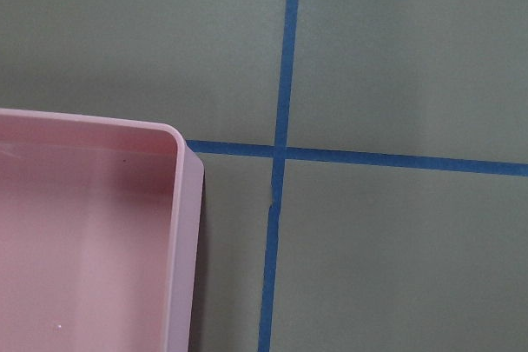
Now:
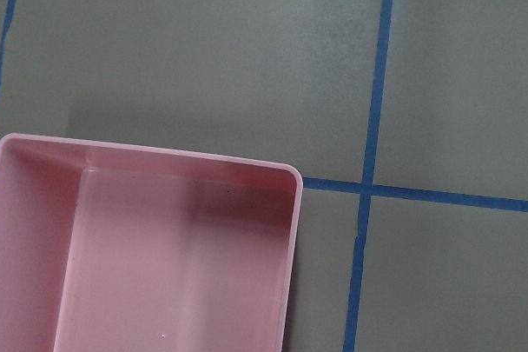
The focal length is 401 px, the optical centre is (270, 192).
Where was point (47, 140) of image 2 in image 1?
out of view
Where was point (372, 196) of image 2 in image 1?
[287, 160]
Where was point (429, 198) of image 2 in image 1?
[347, 160]
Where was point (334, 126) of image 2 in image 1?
[243, 82]
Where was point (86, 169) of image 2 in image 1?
out of view
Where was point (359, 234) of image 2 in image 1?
[273, 202]
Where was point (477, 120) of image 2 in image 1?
[398, 71]
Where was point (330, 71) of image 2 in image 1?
[236, 18]
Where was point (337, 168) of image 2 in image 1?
[247, 129]
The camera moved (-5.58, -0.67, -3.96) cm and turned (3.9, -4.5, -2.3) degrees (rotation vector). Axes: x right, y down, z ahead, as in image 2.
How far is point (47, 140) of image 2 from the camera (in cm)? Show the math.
Same point in image 1: out of view, so can't triangulate
Depth ≈ 32.3 cm
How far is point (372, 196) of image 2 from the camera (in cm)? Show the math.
Same point in image 1: (287, 160)
Lens distortion: small
Without the rotation = (287, 160) rotated by (-3.9, 4.5, 2.3) degrees = (319, 189)
Disparity in x = 319 - 372 = -53 px
Pixels from centre = 319 - 270 = 49 px
Depth = (focal length · move right - pixels from centre · move ahead) / disparity = (401 · (-5.58) - 49 · (-3.96)) / (-53) = (-2237.58 - (-194.04)) / (-53) = -2043.54 / (-53) = 38.6 cm
